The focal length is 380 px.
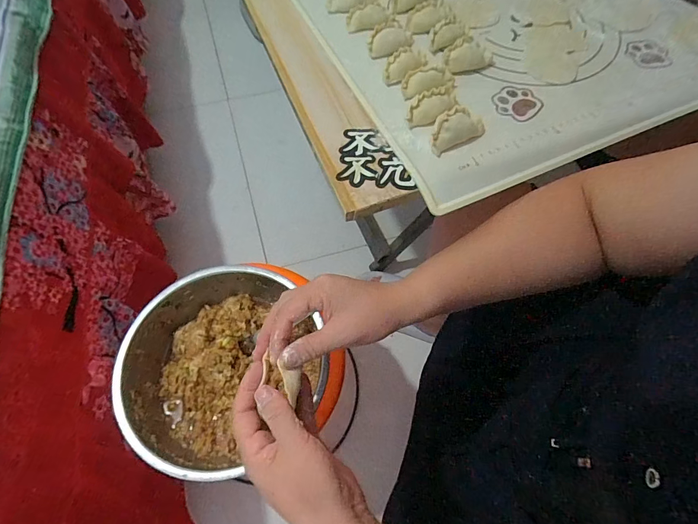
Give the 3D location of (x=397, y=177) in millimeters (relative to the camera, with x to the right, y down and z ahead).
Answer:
(45, -79, 353)

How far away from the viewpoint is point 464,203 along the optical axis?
348 millimetres

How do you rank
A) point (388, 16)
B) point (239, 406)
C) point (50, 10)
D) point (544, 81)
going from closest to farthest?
point (239, 406)
point (544, 81)
point (388, 16)
point (50, 10)

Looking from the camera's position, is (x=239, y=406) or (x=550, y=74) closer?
(x=239, y=406)

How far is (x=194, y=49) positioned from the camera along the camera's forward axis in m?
1.346

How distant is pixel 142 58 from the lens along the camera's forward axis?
1.072m

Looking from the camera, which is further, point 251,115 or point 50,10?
point 251,115

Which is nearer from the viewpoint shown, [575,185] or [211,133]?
[575,185]

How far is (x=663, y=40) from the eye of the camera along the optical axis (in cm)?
44.3

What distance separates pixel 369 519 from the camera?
0.868ft

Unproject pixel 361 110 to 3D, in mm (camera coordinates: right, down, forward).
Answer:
(13, -157, 393)

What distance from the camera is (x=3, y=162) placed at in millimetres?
445

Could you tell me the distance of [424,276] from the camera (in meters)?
0.333

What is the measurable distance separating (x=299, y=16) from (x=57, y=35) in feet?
1.656

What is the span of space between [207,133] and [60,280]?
0.779m

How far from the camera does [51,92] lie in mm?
587

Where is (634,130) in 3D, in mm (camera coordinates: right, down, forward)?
(293, -135, 387)

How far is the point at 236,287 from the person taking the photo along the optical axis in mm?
499

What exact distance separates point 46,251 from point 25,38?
34.2cm

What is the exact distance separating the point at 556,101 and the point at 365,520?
42.5cm

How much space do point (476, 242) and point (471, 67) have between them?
209 mm

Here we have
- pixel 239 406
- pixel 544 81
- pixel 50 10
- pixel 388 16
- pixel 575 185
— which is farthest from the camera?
pixel 50 10

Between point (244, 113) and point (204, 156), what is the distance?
0.593ft
